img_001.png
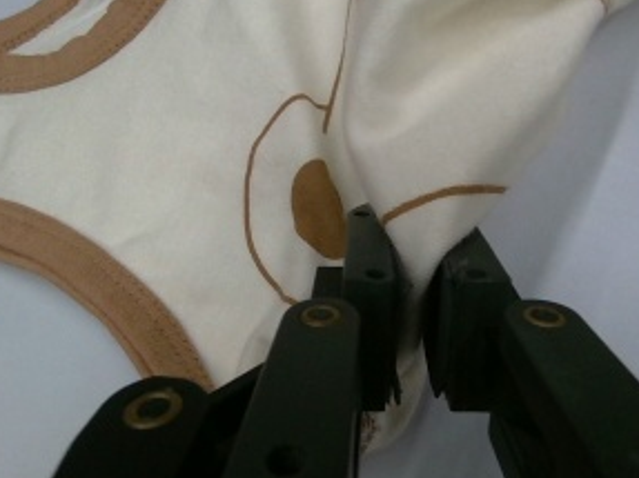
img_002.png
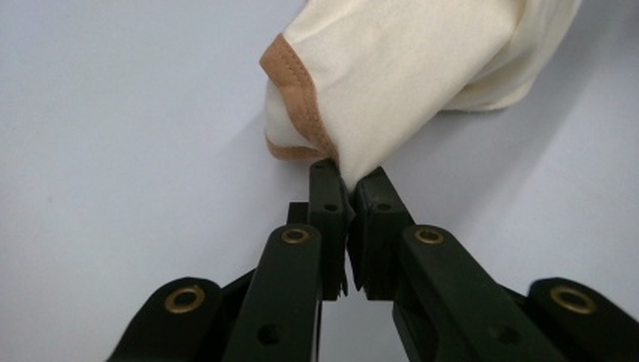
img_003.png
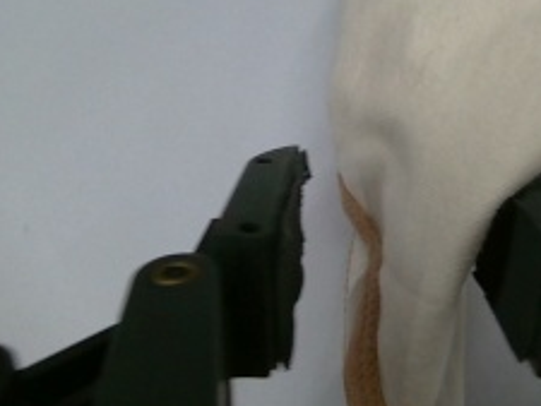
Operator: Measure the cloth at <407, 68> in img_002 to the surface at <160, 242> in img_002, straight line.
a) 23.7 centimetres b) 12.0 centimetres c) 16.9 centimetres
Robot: b)
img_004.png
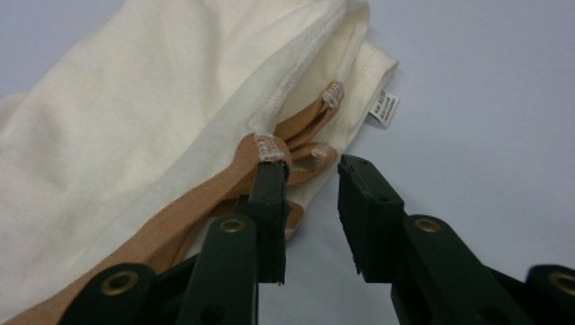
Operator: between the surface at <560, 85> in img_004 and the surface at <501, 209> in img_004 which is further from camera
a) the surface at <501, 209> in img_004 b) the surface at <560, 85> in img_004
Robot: b)
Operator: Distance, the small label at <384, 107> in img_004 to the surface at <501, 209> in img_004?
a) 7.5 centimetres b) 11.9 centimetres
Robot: a)
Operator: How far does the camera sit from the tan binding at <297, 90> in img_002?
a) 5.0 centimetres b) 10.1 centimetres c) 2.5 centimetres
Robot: b)
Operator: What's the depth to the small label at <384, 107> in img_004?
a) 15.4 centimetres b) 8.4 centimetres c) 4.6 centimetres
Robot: a)
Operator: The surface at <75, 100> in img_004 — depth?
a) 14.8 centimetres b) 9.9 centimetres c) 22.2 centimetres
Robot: a)
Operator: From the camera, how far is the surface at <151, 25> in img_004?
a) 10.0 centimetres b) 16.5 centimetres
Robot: b)
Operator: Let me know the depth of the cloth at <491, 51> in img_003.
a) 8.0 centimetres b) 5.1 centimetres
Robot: a)
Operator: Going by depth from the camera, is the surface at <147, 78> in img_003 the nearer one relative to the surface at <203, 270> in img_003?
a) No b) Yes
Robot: a)
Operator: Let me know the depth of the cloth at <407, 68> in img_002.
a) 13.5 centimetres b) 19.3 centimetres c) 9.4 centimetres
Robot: c)
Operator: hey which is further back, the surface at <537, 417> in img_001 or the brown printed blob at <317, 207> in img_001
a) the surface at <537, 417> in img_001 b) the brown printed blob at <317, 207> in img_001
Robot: b)
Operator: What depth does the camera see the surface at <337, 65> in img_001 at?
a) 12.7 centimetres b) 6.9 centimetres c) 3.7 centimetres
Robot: a)
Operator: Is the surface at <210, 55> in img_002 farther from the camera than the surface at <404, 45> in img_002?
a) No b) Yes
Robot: b)
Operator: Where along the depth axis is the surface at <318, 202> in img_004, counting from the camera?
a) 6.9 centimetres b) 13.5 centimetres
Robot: b)
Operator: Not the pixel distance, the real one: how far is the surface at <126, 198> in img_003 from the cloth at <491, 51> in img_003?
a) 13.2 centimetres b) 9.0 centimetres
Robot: a)
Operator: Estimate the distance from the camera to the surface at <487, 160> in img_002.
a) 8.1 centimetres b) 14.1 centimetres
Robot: b)
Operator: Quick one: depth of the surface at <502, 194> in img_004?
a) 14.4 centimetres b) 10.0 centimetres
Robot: a)
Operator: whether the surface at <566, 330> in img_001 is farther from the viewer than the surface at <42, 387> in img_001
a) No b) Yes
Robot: a)
